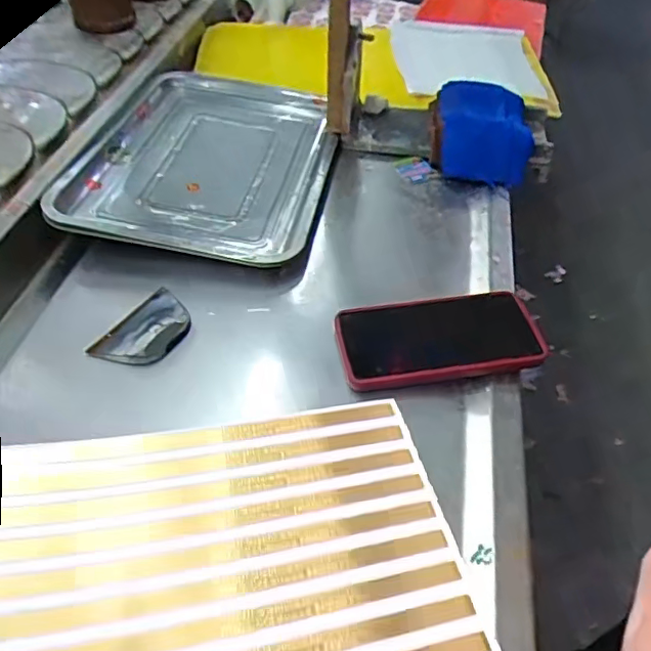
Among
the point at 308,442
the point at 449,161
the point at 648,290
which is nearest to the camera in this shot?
the point at 308,442

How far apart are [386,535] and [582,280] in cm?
165.7

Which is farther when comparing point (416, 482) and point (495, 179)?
point (495, 179)

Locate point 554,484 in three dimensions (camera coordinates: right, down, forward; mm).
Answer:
(486, 338, 1219)

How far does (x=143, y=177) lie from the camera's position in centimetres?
62.8

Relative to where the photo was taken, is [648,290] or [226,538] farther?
[648,290]

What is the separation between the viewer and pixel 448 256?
593 mm

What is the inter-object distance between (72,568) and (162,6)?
0.89 meters

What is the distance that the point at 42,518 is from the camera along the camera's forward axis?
24.5 centimetres

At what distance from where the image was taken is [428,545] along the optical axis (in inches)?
10.09

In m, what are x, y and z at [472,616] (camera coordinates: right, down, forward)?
(0.060, 0.120, 0.236)

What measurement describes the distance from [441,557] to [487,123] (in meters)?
0.56

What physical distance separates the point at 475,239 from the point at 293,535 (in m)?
0.43

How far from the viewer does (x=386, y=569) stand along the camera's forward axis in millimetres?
247

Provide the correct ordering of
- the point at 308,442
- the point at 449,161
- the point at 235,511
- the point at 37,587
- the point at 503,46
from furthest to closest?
the point at 503,46
the point at 449,161
the point at 308,442
the point at 235,511
the point at 37,587

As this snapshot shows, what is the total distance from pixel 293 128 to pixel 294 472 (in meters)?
0.56

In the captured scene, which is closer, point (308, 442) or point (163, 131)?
point (308, 442)

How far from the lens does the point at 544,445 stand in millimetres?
1298

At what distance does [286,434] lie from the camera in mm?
292

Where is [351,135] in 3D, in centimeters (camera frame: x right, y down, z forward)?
(3.2, -23.0, 69.4)

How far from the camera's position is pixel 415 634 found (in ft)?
0.76

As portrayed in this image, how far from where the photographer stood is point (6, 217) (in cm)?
53.2

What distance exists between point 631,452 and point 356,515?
1.24 m
